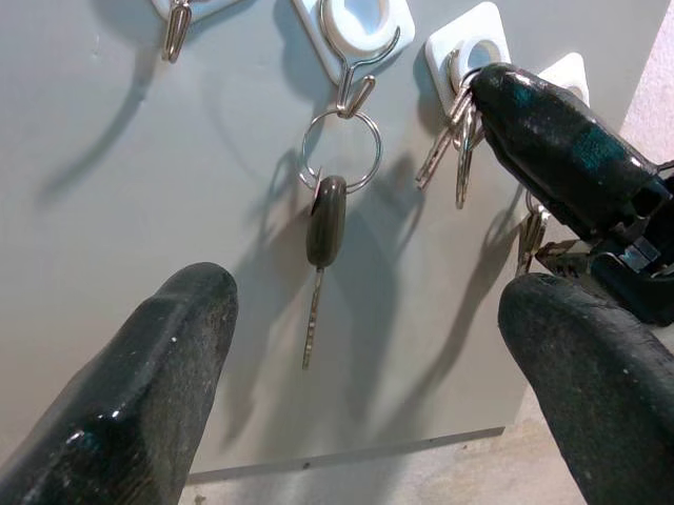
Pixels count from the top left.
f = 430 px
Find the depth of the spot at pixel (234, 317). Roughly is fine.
10 cm.
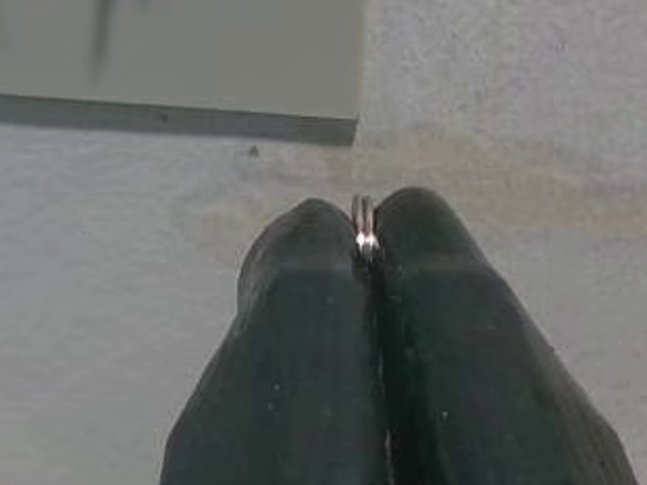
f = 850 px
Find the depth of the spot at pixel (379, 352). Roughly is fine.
7 cm.
